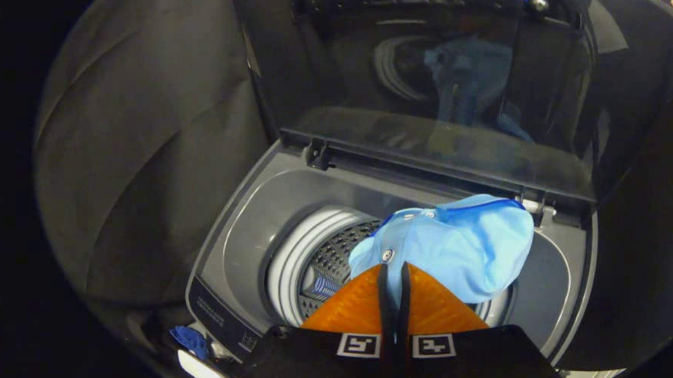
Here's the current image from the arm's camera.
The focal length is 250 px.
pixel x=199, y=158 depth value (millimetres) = 549
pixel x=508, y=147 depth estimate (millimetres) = 202
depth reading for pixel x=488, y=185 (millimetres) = 230
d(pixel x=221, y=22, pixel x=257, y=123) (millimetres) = 342
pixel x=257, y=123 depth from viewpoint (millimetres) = 620
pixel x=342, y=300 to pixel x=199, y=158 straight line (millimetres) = 586
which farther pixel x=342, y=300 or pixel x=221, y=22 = pixel x=221, y=22
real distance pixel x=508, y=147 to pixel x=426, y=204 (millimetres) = 115
